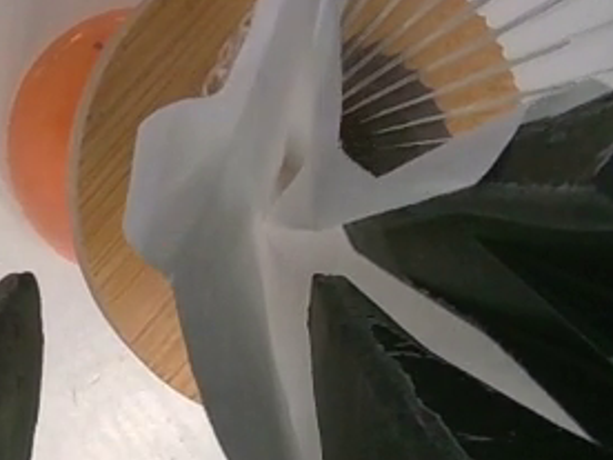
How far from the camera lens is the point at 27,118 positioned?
0.292 metres

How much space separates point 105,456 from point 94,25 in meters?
0.149

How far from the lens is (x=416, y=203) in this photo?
0.423 feet

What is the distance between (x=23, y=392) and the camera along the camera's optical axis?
0.409 ft

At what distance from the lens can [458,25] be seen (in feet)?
0.622

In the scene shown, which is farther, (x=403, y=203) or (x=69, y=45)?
(x=69, y=45)

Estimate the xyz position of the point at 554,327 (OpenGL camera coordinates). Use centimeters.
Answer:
(3.0, -1.2, -12.4)

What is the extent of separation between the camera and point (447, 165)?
0.130 m

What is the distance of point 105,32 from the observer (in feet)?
0.981

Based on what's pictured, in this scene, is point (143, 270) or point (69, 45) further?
point (69, 45)

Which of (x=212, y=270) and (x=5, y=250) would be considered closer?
(x=212, y=270)

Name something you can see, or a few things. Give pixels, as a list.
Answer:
- filter (260, 198)

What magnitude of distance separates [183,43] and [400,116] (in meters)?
0.048

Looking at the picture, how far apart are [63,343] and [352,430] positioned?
0.226 metres

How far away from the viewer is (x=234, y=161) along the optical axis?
0.136m

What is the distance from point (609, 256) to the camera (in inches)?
4.04

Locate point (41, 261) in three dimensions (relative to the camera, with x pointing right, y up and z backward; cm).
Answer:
(-8.9, -1.0, -31.1)

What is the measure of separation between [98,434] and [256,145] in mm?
222
